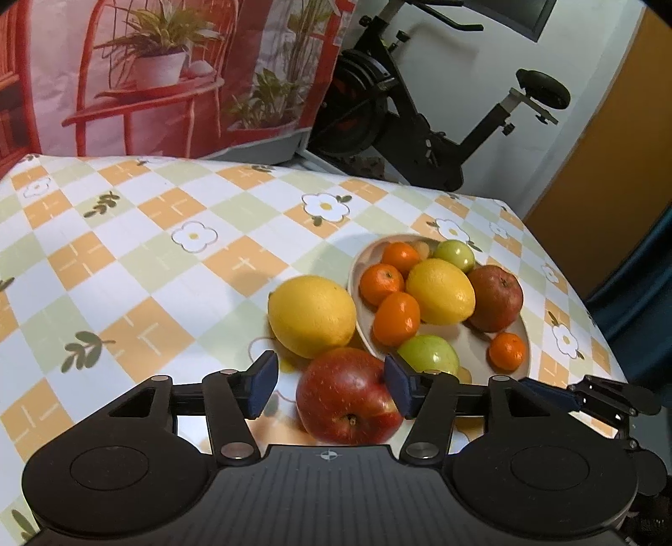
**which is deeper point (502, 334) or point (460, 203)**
Of point (502, 334) and point (460, 203), the one sitting further away is point (460, 203).

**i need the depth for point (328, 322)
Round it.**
Point (328, 322) has a depth from the camera of 20 cm.

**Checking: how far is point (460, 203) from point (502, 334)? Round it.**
The distance from point (460, 203) to point (502, 334) is 30 cm.

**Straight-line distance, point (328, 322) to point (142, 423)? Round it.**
The distance separating point (328, 322) and point (142, 423) is roughly 14 cm.

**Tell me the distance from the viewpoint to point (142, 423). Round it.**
The photo places point (142, 423) at a depth of 6 cm.

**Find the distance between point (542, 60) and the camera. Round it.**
The estimated depth of point (542, 60) from the camera is 81 cm.

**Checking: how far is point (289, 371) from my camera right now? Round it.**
In this image, the depth of point (289, 371) is roughly 22 cm.

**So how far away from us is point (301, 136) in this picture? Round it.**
Relative to the camera, point (301, 136) sits at a depth of 121 cm.

